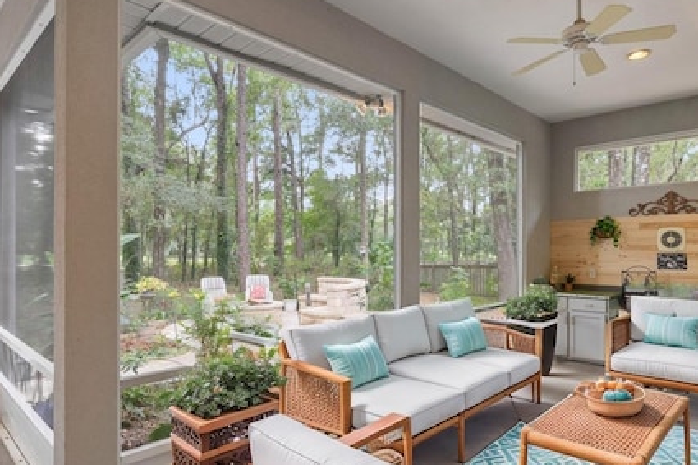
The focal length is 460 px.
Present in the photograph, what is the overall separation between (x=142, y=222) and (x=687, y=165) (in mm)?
5635

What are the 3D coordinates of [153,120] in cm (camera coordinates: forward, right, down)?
(271, -109, -62)

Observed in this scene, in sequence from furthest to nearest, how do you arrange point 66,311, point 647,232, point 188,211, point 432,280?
point 647,232, point 432,280, point 188,211, point 66,311

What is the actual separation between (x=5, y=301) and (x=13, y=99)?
1.52m

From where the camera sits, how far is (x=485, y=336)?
391 centimetres

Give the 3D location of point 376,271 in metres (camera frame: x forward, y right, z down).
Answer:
(3.91, 0.25, 0.34)

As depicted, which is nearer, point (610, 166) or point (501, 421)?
point (501, 421)

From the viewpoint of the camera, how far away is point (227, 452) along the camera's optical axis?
82.1 inches

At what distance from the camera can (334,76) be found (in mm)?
3606

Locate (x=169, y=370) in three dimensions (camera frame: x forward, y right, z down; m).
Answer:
(2.71, -1.01, 0.80)

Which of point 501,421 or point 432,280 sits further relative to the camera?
point 432,280

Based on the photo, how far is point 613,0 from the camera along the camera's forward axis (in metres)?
3.18

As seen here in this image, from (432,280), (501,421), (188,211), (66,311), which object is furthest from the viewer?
(432,280)

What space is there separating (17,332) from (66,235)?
181 cm

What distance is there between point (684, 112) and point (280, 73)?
4.69 m

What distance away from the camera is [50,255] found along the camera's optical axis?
2.64 m

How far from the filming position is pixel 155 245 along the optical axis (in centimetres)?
269

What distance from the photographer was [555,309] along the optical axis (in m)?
4.89

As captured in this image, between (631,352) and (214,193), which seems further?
(631,352)

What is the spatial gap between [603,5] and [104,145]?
11.0 ft

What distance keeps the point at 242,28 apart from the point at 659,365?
3.93 metres

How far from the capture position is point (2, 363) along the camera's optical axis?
3774mm

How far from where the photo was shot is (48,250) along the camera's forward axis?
8.80ft
